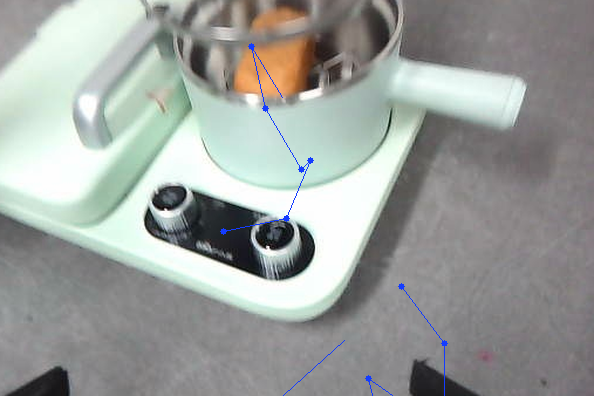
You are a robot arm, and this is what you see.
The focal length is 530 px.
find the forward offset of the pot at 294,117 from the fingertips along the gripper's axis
about 9.5 inches
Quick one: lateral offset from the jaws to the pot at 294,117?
1.4 inches right
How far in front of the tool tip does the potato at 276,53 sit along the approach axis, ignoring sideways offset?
about 11.1 inches
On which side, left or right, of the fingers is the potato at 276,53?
right
